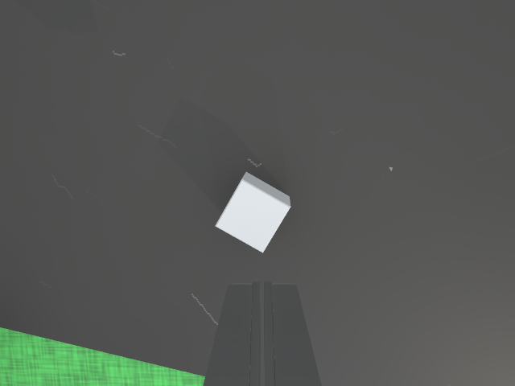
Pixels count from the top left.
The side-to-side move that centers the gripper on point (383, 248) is 0.050 m to the right.
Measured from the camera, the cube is 0.144 m away.
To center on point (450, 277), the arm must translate right.
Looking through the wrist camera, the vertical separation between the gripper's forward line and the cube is 0.003 m up.
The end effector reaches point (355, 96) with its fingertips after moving 0.036 m to the right, 0.037 m up and 0.070 m forward.
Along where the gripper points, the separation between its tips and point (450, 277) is 0.047 m.
